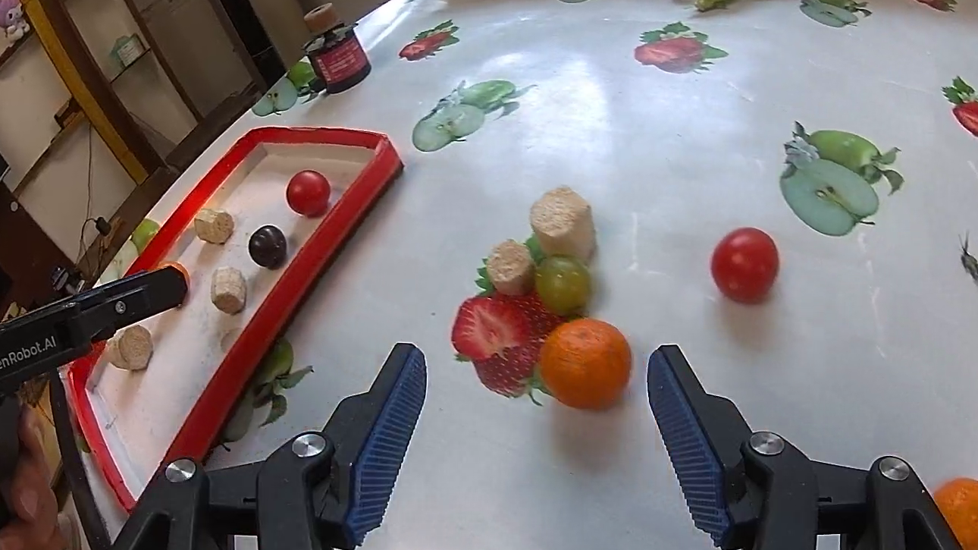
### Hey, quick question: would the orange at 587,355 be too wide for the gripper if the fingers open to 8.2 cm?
nope

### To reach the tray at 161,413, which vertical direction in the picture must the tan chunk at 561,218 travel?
down

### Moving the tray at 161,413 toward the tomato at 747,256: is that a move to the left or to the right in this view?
right

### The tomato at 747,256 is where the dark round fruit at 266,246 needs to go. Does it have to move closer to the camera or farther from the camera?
closer

